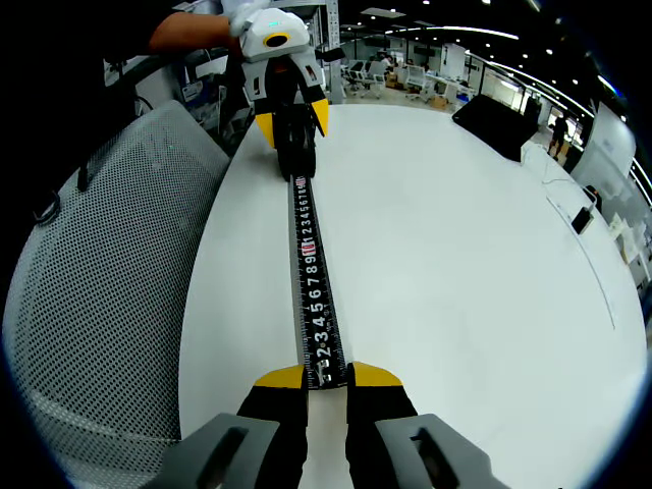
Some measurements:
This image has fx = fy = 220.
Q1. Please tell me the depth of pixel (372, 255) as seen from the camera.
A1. 176 mm

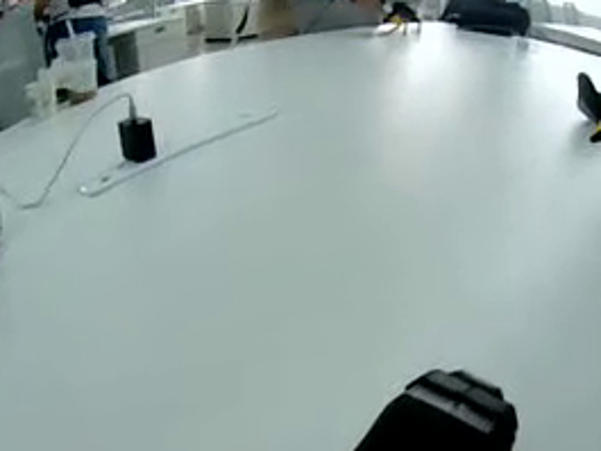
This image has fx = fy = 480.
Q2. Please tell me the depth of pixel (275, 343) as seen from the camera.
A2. 300 mm

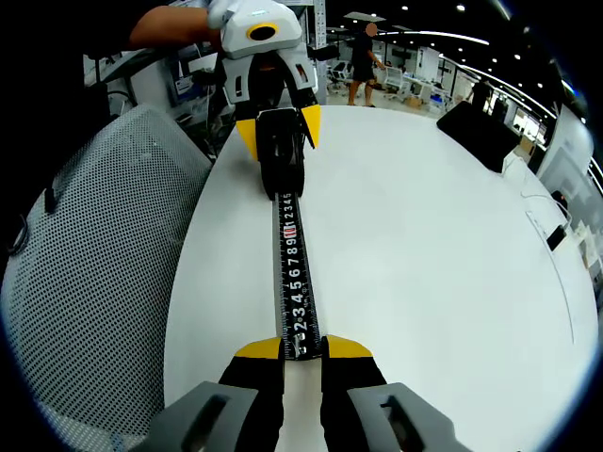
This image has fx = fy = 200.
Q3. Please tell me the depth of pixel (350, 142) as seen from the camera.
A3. 284 mm

